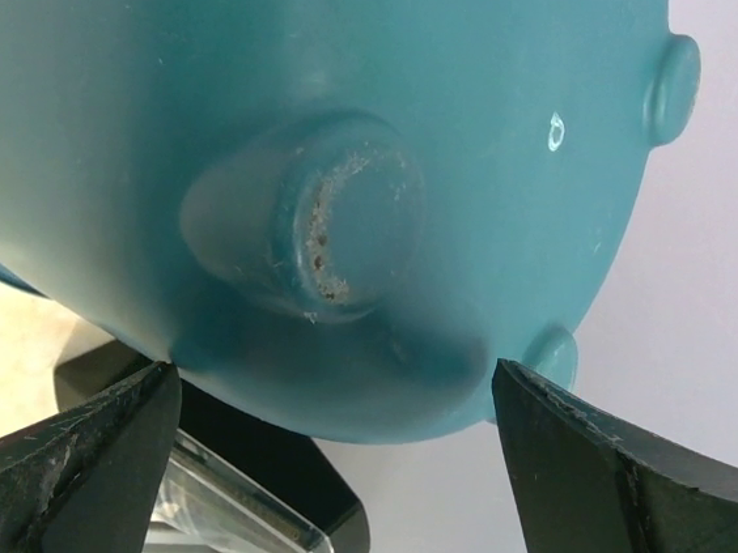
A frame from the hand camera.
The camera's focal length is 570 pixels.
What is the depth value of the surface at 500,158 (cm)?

Maybe 14 cm.

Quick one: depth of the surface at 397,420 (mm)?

Depth: 140 mm.

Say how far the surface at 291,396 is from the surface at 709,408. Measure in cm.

31 cm

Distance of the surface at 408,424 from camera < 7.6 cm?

no

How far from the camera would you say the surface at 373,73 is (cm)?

Estimated at 11 cm.

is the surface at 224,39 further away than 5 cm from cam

yes

